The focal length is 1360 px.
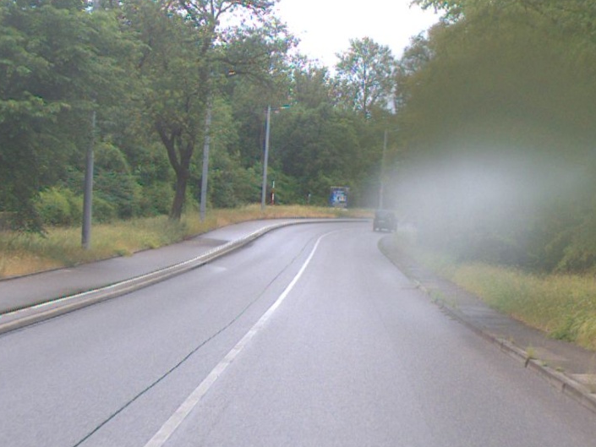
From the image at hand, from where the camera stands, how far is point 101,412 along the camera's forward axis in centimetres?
1227

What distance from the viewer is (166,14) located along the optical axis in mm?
65955

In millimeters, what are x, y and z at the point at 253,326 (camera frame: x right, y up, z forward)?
(-761, -1700, 23554)

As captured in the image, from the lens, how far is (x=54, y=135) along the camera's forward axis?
40.9 m

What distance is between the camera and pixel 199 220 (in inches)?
3073

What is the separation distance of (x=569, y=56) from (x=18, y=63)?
1901 centimetres

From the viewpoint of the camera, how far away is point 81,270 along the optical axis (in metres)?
38.2

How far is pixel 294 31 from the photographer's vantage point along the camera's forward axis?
6910cm

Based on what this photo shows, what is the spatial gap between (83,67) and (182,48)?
31336mm

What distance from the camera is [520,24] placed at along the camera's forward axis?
2482 cm

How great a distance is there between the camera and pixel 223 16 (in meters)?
69.8

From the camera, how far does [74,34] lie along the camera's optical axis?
39.6 m

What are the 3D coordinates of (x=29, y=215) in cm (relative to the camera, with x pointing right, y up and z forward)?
(-897, 26, 4621)

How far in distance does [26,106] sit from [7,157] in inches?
82.3

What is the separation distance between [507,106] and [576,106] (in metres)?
3.92

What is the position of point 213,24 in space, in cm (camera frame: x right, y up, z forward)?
(-417, 944, 6816)
